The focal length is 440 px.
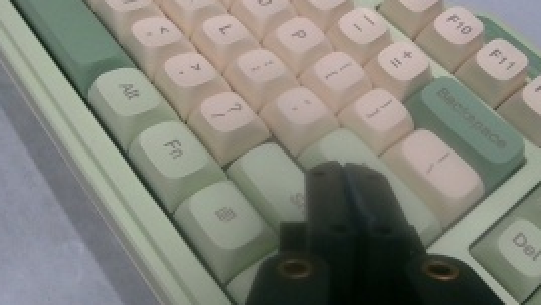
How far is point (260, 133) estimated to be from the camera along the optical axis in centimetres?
12.4

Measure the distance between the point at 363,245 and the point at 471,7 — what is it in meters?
0.196

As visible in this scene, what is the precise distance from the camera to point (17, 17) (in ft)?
0.491

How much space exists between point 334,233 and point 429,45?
3.90 inches

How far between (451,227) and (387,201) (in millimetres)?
43

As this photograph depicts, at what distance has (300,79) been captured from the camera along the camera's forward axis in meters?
0.141

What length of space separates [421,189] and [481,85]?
0.048m

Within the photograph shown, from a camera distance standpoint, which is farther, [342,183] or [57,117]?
[57,117]

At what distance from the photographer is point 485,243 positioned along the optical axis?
0.111 m

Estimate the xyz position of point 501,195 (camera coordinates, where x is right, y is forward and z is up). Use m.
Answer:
(0.067, 0.121, -0.012)

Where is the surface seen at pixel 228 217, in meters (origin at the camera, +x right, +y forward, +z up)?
(-0.010, 0.106, -0.016)

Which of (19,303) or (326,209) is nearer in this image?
(326,209)

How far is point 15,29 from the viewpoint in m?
0.147

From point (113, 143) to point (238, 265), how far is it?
0.173 feet

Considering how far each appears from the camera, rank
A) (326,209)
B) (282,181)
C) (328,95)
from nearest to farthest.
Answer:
(326,209)
(282,181)
(328,95)

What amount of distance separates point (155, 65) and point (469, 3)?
17.3 centimetres

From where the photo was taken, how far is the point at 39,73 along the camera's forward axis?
0.138 metres

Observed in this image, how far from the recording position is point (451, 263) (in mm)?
69

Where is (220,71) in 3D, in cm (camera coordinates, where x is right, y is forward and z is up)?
(-1.5, 14.0, 2.5)

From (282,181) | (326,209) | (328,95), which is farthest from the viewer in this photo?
(328,95)

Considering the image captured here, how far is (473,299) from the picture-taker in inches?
2.39

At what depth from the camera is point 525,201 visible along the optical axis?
11.8 cm

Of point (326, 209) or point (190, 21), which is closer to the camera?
point (326, 209)
